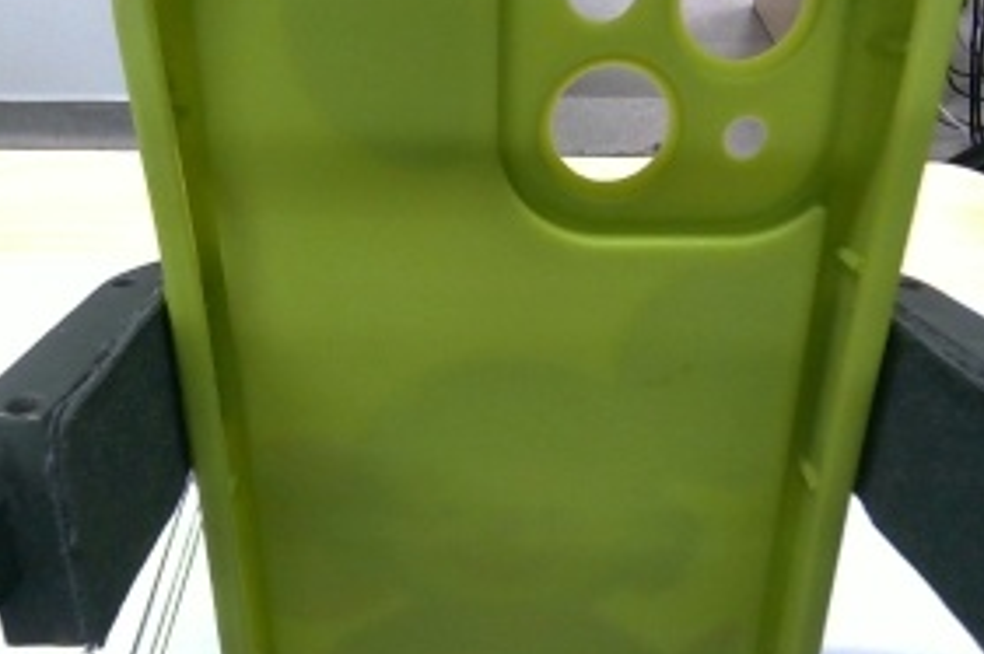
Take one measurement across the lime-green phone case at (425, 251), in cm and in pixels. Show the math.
Physical span ~ 7.3 cm
Opposite edges: (162, 251), (901, 251)
Span in pixels = 901 - 162 = 739 px
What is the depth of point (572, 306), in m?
0.082
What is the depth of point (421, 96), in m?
0.076
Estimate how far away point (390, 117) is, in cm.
7.7
